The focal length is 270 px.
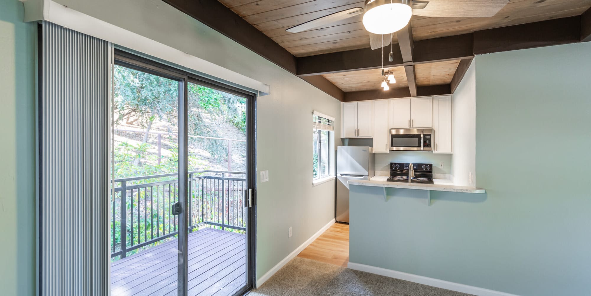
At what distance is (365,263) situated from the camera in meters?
2.98

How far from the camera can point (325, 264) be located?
3.17 metres

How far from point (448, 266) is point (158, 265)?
2.57 m

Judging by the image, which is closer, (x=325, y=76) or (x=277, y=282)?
(x=277, y=282)

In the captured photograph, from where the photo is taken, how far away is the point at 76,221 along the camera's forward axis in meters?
1.24

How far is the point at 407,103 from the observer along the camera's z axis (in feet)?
15.3

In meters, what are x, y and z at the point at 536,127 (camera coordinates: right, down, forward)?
(2.08, -0.18, 2.33)

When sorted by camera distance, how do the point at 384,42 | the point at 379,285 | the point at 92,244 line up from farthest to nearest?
the point at 379,285
the point at 384,42
the point at 92,244

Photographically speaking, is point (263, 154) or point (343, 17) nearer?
point (343, 17)

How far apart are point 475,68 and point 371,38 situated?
1.39 meters

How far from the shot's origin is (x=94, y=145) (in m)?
1.31

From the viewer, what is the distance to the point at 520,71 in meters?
2.38

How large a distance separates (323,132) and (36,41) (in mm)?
3894

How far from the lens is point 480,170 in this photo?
8.24 ft

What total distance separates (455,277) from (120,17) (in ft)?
11.0

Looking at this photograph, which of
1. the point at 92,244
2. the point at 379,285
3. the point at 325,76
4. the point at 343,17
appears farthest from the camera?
the point at 325,76

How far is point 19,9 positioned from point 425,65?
360 centimetres

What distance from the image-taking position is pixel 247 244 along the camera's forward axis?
260 cm

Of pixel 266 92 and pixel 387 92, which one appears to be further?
pixel 387 92

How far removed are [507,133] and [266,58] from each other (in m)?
2.32

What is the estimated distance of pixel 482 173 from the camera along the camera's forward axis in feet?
8.20

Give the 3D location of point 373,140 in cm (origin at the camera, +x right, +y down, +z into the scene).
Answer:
(141, -13, 490)

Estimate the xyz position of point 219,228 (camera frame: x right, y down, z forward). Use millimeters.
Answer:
(-658, 702, 2357)
